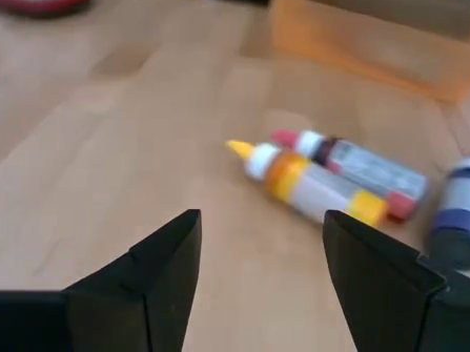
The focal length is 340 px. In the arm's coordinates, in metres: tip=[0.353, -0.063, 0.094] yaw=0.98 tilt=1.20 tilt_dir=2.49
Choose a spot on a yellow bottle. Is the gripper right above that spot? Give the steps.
Yellow bottle: at (305, 182)
Spot straight below the gripper: (222, 351)
Offset right in the picture ≈ 0.051 m
Offset up in the picture ≈ 0.097 m
Picture right, in the arm's axes = (cos(yaw), sin(yaw)) = (cos(0.98), sin(0.98)) = (0.557, 0.830)
Picture up, in the arm's axes = (-sin(yaw), cos(yaw)) = (-0.830, 0.557)
Move = offset right * picture right + offset up * picture up = 0.051 * (0.557, 0.830) + 0.097 * (-0.830, 0.557) = (-0.052, 0.096) m
Target = tip + move = (0.353, -0.063) + (-0.052, 0.096) = (0.301, 0.033) m
Distance to move = sqrt((-0.052)^2 + 0.096^2) = 0.109 m
Lined up (within 0.02 m)? 0.109 >= 0.02, so no
